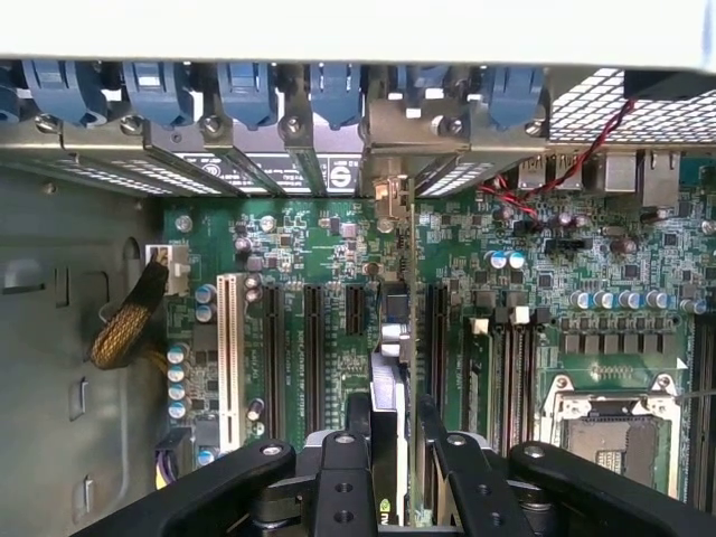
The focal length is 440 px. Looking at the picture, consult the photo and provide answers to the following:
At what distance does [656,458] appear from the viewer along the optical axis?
0.232m

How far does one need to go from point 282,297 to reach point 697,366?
221mm

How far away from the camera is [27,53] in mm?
67

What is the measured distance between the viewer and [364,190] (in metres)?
0.196

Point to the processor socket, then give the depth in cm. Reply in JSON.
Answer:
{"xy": [604, 437], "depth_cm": 23.0}

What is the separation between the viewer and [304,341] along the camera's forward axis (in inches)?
8.70

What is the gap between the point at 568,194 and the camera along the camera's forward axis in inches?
8.72

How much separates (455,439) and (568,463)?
26mm

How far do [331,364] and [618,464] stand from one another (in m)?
0.162

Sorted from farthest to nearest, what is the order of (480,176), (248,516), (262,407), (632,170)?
(262,407) → (632,170) → (480,176) → (248,516)

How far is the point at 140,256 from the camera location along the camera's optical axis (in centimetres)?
21.0

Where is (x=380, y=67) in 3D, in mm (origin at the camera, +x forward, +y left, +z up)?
(101, -5, 47)

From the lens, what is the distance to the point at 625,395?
22.4 cm

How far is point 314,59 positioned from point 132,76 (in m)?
0.049

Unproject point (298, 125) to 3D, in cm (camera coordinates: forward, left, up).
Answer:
(11.0, 1.5, 3.7)

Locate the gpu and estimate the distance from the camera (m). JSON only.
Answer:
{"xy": [393, 358], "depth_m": 0.149}

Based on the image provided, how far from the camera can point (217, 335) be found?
0.212 m

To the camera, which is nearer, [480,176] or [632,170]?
[480,176]

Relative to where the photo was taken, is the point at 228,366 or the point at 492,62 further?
the point at 228,366
